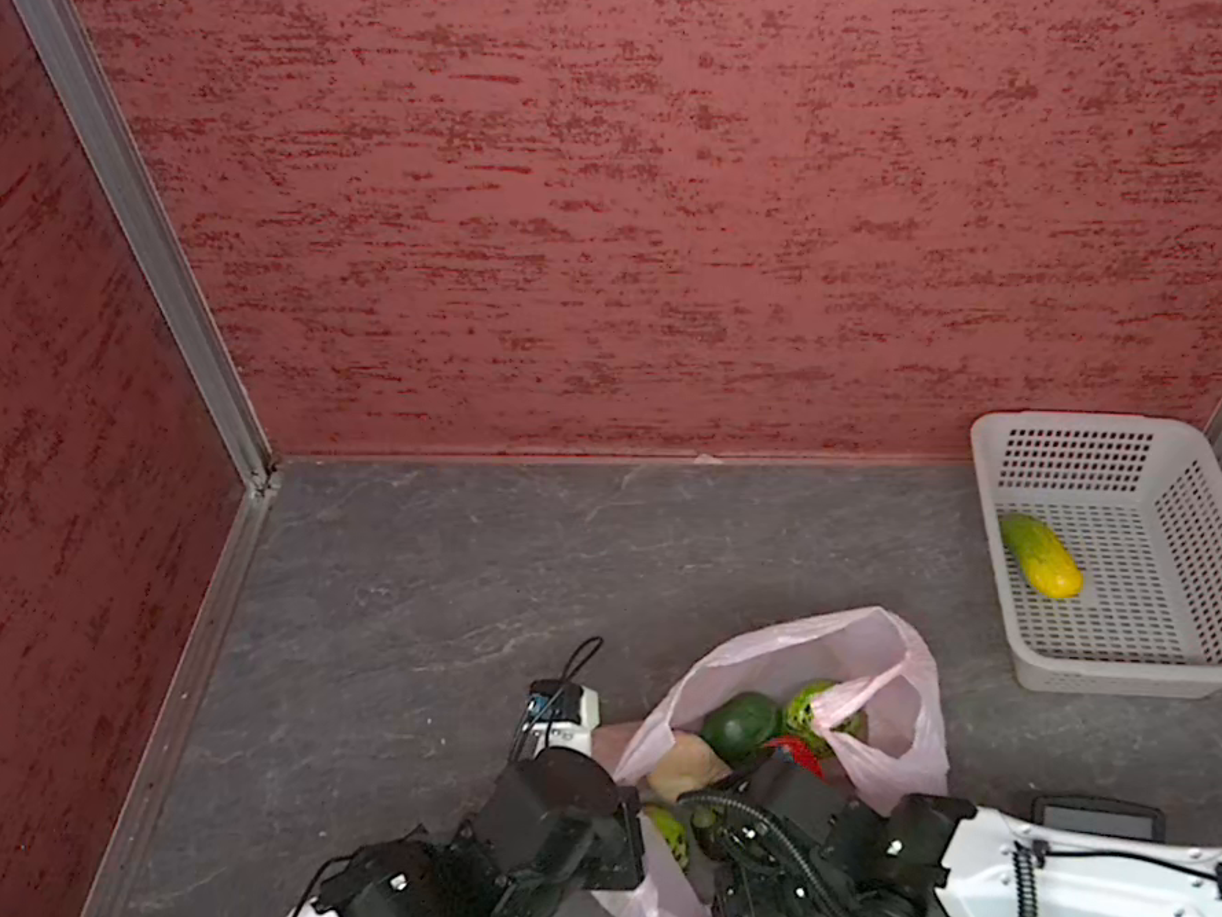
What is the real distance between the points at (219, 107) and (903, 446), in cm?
83.4
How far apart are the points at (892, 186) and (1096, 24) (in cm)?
21.6
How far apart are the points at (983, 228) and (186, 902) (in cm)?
99.2
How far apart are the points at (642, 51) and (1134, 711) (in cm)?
79.6
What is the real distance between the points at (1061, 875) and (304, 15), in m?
0.90
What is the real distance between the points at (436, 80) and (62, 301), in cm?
39.0
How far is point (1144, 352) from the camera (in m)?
1.15
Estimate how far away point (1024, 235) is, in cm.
102.7
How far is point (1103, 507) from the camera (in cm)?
118.7
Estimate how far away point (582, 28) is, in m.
0.86
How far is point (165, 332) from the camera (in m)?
1.08
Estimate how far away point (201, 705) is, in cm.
102.4
